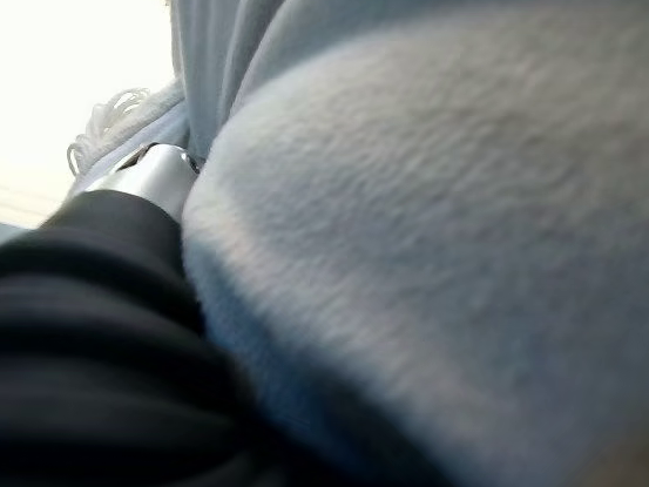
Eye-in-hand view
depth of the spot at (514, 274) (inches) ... 2.0
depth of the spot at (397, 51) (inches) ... 2.5
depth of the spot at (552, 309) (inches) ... 2.0
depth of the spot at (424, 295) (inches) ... 2.2
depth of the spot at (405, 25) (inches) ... 2.5
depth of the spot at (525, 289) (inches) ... 2.0
